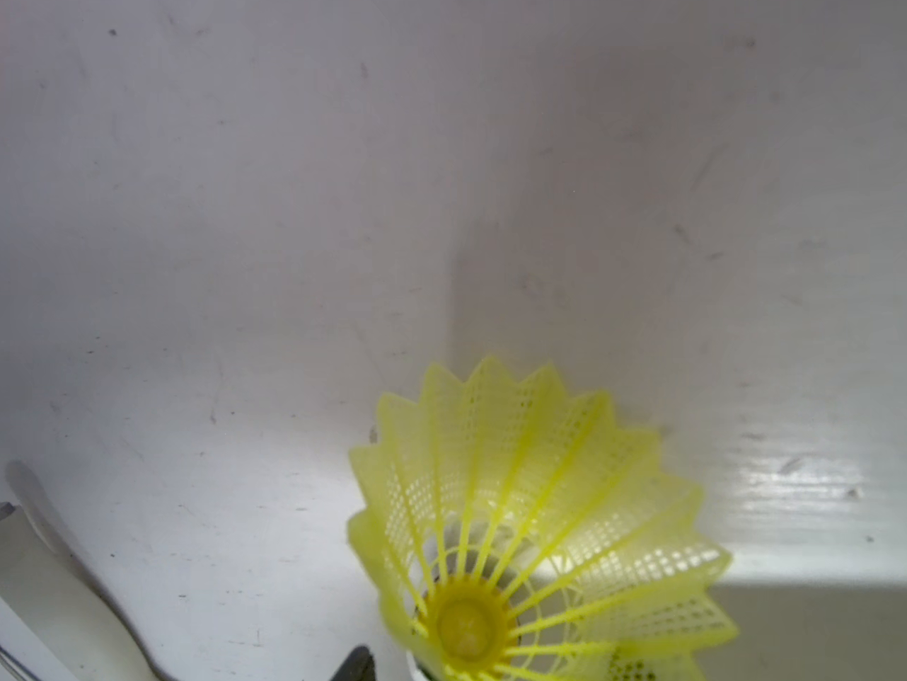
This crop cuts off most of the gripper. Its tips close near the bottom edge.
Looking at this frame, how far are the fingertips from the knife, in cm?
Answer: 17.9
